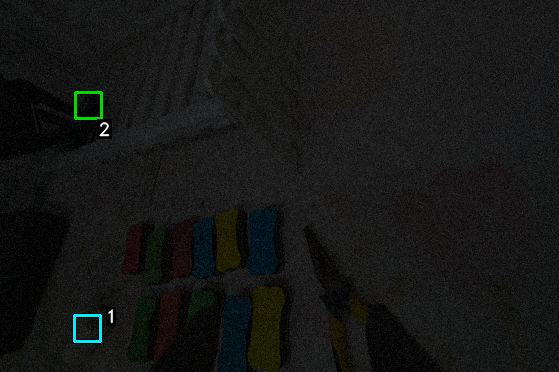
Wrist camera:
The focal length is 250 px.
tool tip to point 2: 14.1 in
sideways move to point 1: left 11.2 in
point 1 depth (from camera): 13.8 in
